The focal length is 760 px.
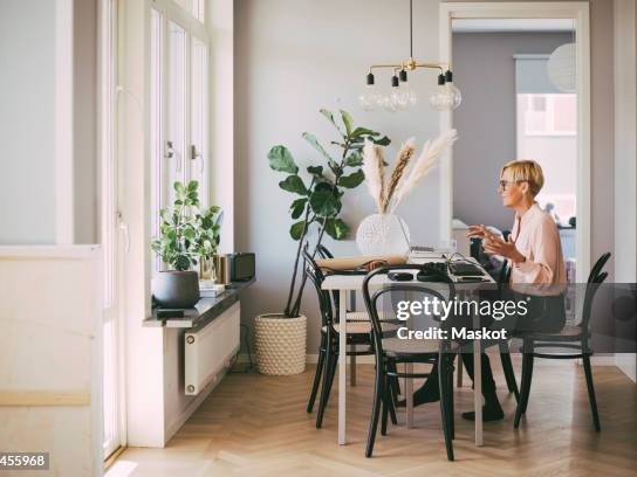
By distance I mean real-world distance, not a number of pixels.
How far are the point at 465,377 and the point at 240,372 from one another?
158cm

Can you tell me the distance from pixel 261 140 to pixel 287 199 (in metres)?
0.48

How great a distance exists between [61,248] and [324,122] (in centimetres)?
329

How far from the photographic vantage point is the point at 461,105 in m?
9.01

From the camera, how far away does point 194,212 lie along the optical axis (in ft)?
16.5

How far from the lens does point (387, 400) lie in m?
3.91

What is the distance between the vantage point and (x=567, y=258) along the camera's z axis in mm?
8469

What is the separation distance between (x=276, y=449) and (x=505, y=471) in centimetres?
107

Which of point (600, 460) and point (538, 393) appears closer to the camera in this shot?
point (600, 460)

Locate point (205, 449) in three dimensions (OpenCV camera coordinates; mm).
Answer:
(-545, 1019, 3684)

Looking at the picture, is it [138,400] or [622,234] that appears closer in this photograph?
[138,400]

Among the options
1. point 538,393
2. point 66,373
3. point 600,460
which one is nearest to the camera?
point 66,373

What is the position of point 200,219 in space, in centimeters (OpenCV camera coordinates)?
(-64, -11, 416)

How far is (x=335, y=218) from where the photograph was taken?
5.59m

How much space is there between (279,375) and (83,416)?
2.74 m

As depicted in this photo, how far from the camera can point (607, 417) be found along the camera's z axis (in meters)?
4.23

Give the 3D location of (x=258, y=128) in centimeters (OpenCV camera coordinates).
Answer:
(-45, -82, 568)

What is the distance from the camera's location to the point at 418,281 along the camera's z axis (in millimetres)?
3510

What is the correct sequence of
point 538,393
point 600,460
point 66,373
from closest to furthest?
point 66,373 → point 600,460 → point 538,393

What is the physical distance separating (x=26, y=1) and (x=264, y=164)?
2.97 m

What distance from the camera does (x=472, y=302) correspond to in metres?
3.71

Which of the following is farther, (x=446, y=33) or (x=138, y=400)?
(x=446, y=33)

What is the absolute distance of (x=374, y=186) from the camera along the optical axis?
4293 mm
